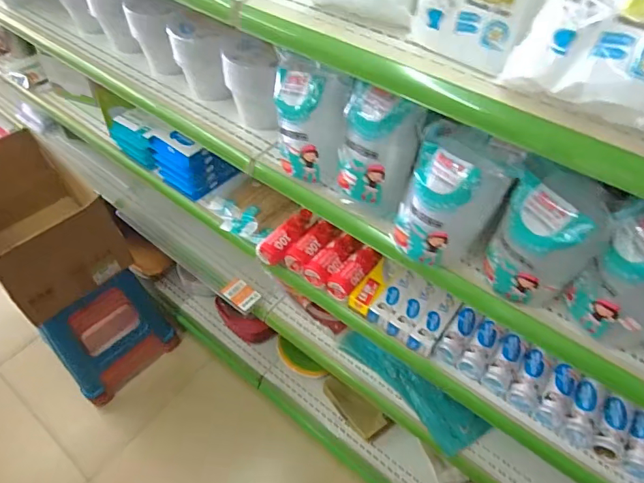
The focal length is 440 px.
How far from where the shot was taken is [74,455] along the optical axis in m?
1.81

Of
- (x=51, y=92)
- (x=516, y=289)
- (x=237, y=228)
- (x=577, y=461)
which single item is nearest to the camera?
(x=516, y=289)

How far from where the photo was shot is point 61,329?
146.0cm

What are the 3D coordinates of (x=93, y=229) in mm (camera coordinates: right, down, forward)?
(-627, -33, 1198)

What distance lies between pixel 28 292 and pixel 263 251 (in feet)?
2.16

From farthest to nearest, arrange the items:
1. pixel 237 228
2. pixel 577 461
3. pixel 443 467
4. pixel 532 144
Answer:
pixel 443 467
pixel 237 228
pixel 577 461
pixel 532 144

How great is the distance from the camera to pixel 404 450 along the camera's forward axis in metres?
1.46

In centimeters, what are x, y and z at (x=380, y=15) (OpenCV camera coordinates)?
(7.3, -28.5, 56.2)

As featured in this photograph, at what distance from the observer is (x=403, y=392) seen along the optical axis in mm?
1185

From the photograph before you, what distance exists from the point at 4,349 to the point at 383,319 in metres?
2.11

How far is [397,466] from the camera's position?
1.48 metres

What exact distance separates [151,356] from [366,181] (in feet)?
4.95

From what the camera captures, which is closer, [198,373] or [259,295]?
[259,295]

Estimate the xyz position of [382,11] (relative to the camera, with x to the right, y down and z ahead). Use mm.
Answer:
(75, -287, 557)

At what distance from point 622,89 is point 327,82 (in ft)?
1.46

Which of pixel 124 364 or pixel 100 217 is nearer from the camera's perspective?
pixel 100 217

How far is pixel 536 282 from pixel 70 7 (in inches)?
50.77

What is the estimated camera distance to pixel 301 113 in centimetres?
70.7

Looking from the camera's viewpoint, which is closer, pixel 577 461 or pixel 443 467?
pixel 577 461

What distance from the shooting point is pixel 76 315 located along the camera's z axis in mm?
1473

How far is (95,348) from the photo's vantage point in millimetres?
1633

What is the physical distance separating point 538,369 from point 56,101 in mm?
1730

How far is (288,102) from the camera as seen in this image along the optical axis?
733 mm
